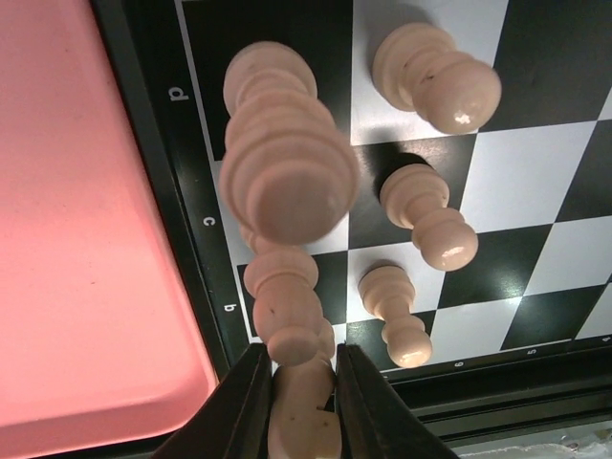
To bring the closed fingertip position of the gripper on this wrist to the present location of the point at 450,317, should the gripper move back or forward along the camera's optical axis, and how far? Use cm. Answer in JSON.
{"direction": "forward", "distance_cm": 3.6}

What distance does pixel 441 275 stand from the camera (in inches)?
4.64

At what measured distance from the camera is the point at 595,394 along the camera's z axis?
0.221m

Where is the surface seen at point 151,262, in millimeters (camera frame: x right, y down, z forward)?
(-46, 9, 114)

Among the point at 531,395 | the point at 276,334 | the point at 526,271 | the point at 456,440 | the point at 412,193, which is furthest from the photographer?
the point at 456,440

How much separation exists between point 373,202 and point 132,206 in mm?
65

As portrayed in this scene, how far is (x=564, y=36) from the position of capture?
0.261 ft

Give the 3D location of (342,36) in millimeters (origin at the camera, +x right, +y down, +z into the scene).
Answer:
(8, -39, 74)

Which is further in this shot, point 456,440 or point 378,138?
point 456,440

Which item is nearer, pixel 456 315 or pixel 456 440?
pixel 456 315

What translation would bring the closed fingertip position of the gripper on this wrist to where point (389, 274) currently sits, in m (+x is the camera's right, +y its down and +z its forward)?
(0.025, -0.022, 0.014)

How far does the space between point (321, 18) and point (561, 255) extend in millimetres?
106

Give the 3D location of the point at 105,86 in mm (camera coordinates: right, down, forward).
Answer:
(-40, -29, 75)

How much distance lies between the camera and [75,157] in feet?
0.302

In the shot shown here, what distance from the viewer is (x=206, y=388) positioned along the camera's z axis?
14.2cm

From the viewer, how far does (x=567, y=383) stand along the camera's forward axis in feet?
0.682

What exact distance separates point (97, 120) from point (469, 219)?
0.100 metres

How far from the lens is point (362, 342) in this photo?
133mm

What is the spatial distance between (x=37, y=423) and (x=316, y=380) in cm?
13.9

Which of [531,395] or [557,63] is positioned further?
[531,395]

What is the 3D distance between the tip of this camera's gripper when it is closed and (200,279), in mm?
37

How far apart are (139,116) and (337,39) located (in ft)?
0.142

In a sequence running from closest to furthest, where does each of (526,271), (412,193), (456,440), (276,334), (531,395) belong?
1. (276,334)
2. (412,193)
3. (526,271)
4. (531,395)
5. (456,440)

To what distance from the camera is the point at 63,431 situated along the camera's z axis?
0.151 meters

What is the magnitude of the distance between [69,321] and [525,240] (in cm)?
15.0

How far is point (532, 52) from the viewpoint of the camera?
0.080m

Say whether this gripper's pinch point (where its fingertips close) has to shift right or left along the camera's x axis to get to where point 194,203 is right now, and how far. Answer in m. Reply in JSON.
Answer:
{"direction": "left", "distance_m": 0.027}
